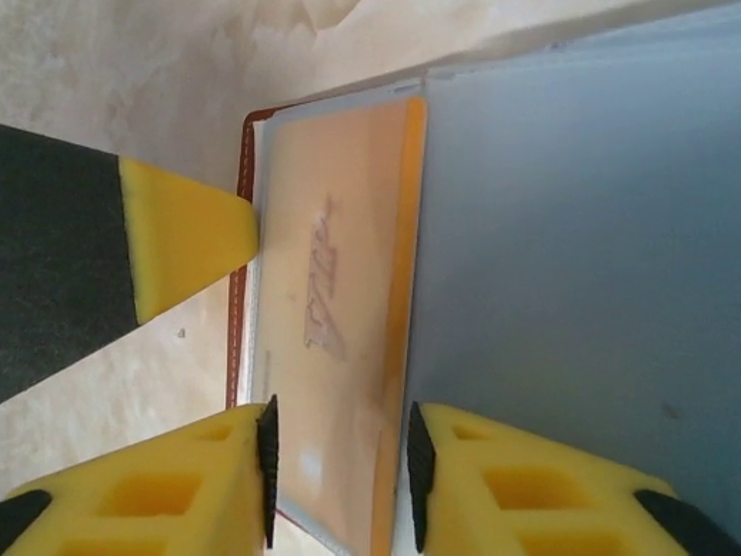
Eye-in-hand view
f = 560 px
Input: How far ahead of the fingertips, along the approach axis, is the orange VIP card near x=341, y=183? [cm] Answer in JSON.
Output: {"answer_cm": 4.6}
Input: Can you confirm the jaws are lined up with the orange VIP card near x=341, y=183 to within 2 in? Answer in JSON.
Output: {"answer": true}
